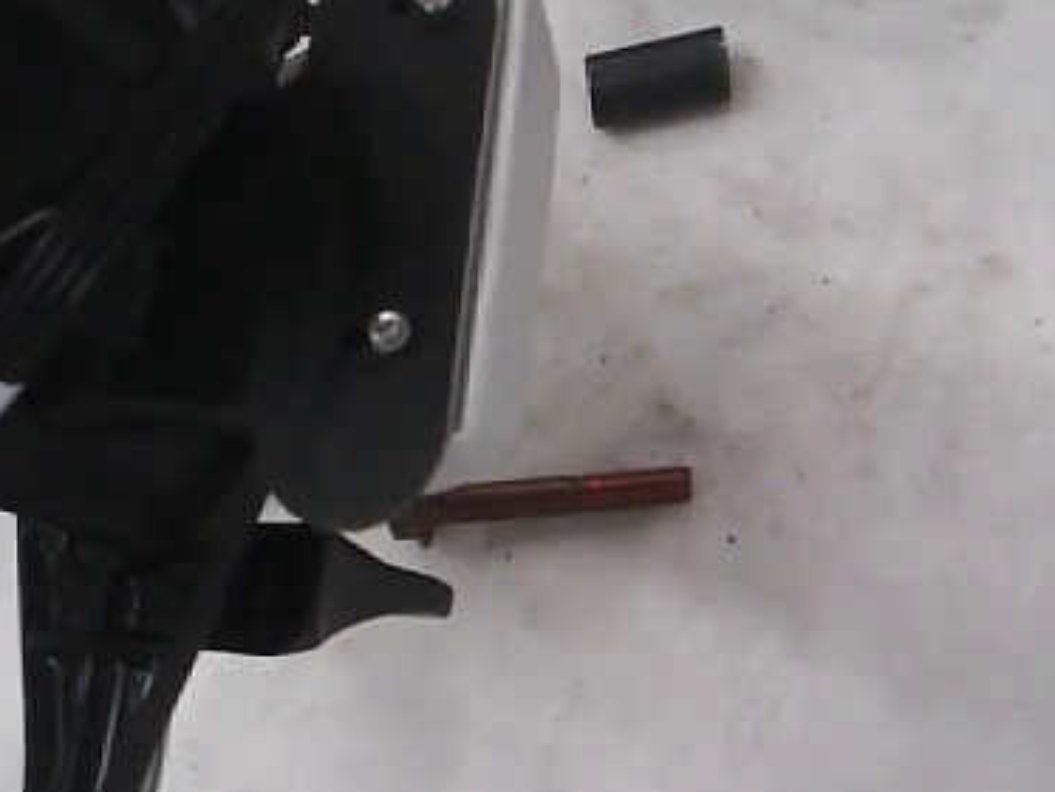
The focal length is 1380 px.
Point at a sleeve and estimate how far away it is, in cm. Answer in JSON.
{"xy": [657, 77], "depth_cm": 33.5}
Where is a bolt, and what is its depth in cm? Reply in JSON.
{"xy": [538, 504], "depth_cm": 33.2}
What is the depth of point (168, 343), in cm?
18.7
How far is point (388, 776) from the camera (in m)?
0.341
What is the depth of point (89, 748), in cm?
22.4
